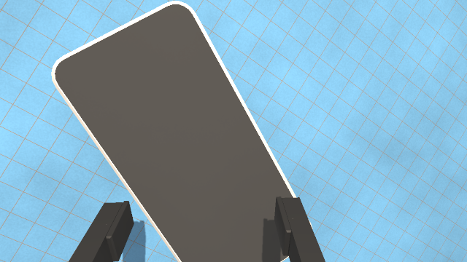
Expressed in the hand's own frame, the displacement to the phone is 1.3 centimeters to the left, 2.3 centimeters up and 2.6 centimeters forward.
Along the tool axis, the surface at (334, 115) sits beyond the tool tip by 5.1 centimeters.
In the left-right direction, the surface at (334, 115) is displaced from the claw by 7.3 centimeters to the right.
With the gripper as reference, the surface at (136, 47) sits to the left.
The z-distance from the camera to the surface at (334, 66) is 14.8 centimeters.
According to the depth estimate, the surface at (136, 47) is 11.8 centimeters from the camera.
